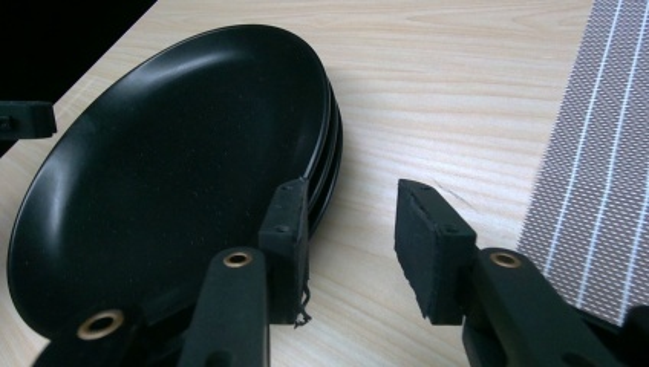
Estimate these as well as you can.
From the camera's point of view, how much farther is the spot at 69,142 than the spot at 230,167 in centimeters? Reply in plain English.
The spot at 69,142 sits deeper in the scene than the spot at 230,167, by 3.8 cm.
the spot at 527,269 vs the spot at 314,211, which is further away
Reply in plain English.
Comparing the spot at 314,211 and the spot at 527,269, the more distant object is the spot at 314,211.
From where the camera stands, is the spot at 582,214 or the spot at 406,90 closer? Reply in plain English.
Of the spot at 582,214 and the spot at 406,90, nearest the camera position is the spot at 582,214.
